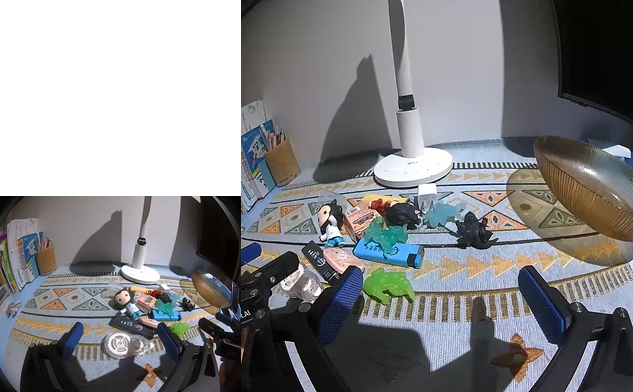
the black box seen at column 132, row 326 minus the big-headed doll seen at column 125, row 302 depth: -2.7 centimeters
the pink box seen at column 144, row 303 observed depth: 19.8 centimeters
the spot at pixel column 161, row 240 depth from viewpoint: 35.8 centimeters
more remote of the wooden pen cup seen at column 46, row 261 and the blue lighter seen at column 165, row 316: the wooden pen cup
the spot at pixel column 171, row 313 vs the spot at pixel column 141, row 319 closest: the spot at pixel column 141, row 319
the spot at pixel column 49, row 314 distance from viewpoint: 16.5 centimeters
